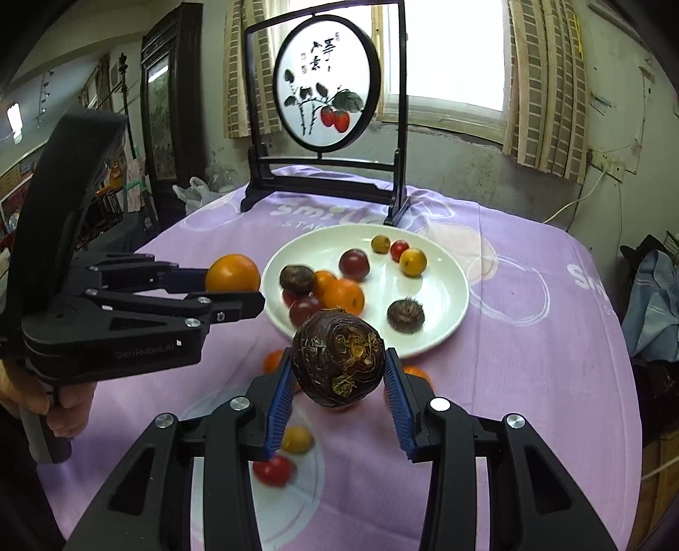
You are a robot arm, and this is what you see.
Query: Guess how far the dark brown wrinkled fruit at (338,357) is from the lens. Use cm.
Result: 10.1 cm or so.
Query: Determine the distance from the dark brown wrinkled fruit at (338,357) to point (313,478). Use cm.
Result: About 14.7 cm apart.
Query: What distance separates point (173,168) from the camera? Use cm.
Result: Around 127.2 cm.
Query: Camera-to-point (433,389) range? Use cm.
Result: I'd estimate 22.2 cm.
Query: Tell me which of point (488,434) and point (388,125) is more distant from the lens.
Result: Point (388,125) lies farther out.
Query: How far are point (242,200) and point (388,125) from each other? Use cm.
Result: That's roughly 72.7 cm.
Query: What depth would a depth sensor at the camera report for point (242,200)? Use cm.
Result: It's 56.4 cm away.
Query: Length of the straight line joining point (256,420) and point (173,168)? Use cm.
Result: Roughly 177.3 cm.
